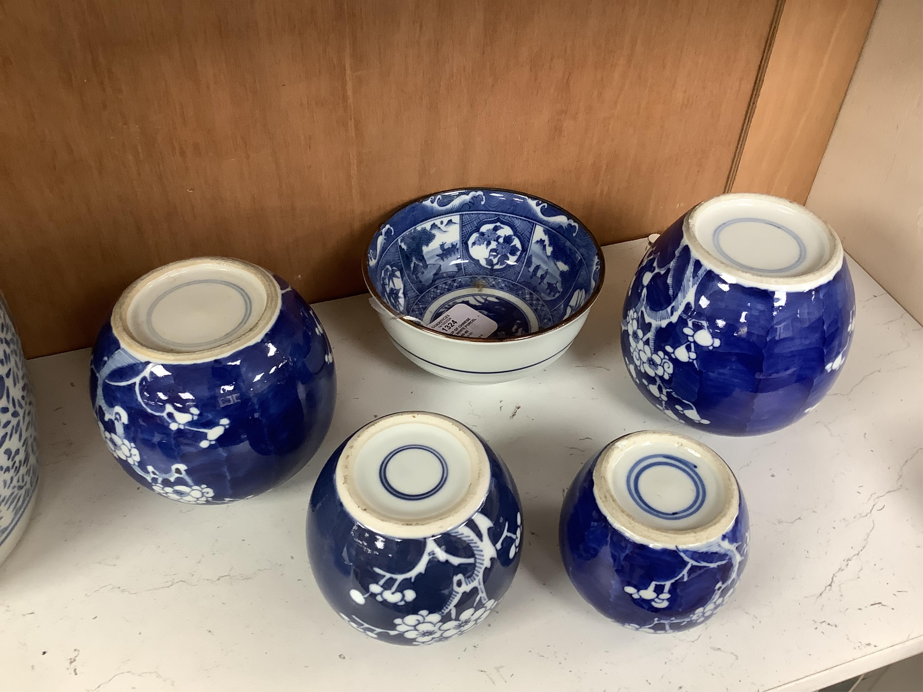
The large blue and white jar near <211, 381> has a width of 130mm.
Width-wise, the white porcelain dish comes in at 159mm.
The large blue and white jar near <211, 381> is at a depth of 568mm.
